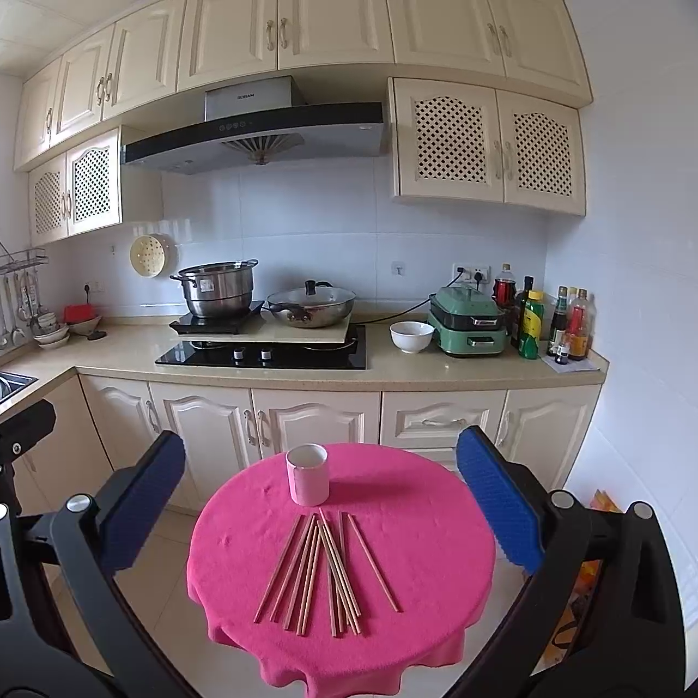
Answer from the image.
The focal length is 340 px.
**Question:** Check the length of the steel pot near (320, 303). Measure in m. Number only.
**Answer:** 0.301

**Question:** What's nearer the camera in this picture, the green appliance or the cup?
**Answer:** cup

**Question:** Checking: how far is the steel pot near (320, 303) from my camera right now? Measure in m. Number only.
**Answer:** 1.133

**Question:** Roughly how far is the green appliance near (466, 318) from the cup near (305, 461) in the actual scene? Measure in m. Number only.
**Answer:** 0.687

